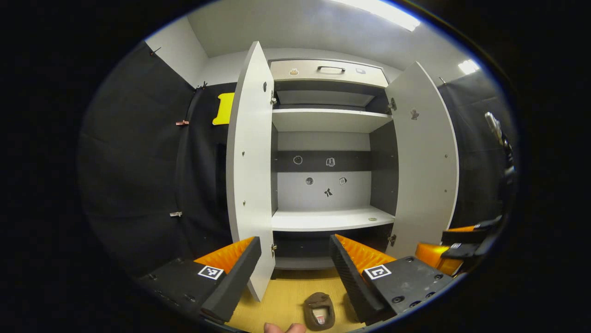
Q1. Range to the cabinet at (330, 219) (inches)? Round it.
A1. 21 in.

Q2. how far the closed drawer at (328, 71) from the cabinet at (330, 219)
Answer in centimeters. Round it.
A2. 67 cm.

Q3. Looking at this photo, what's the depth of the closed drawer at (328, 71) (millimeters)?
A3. 471 mm.

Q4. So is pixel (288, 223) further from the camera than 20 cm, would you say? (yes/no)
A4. Yes.

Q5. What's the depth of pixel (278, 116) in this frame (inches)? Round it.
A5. 21 in.

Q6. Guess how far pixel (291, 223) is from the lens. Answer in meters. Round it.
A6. 0.49 m.

